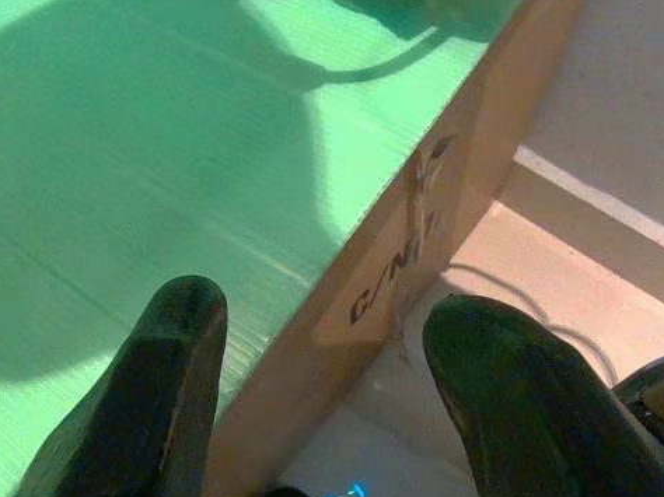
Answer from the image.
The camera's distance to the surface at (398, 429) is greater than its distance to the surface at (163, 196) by 50 cm.
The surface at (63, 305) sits 17 cm from the camera.
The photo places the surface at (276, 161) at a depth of 20 cm.
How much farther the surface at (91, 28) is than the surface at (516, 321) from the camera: 14 cm.
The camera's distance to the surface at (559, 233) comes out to 75 cm.
